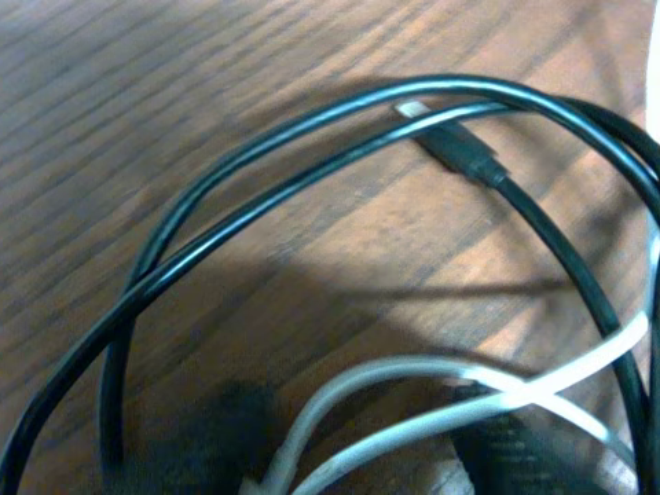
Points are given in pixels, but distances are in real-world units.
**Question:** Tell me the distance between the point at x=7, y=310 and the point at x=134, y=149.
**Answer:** The point at x=7, y=310 and the point at x=134, y=149 sit about 4.7 centimeters from each other.

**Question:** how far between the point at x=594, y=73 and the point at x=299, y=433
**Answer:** The point at x=299, y=433 lies at a distance from the point at x=594, y=73 of about 13.2 centimeters.

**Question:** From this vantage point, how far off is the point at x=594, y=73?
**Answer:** The camera sees the point at x=594, y=73 at a depth of 13.0 centimeters.

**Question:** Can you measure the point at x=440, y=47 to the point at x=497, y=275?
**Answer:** The straight-line distance between the point at x=440, y=47 and the point at x=497, y=275 is 6.9 centimeters.

